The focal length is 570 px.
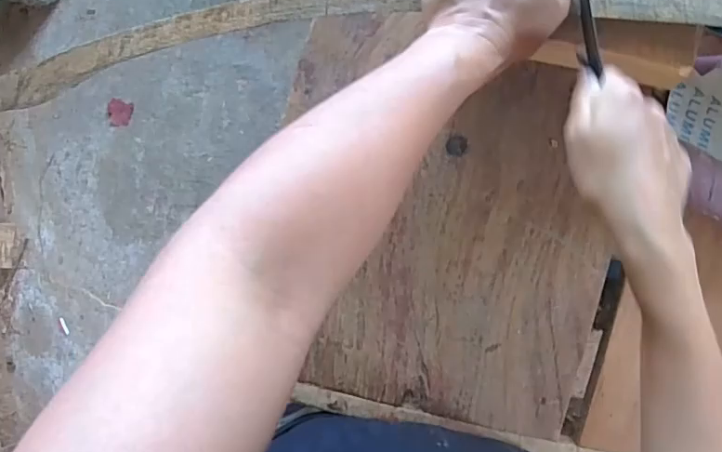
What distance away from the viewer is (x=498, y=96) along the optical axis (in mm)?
440

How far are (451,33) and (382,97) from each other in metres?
0.09

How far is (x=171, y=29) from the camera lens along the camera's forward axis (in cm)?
39.1

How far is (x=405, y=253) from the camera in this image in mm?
438

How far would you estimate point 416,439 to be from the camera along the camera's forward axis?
38.2 centimetres

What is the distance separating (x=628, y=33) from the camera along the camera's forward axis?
0.38 m

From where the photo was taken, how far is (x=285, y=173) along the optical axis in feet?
0.73

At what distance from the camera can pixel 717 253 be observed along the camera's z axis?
0.42 m

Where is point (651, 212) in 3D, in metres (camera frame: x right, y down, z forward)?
(0.155, -0.012, 0.283)

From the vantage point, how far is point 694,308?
0.27 metres

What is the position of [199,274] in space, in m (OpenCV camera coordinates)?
(-0.054, 0.014, 0.184)

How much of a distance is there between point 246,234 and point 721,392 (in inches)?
10.22

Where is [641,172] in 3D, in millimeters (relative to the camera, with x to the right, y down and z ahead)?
(153, -35, 292)

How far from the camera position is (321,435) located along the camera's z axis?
390 mm
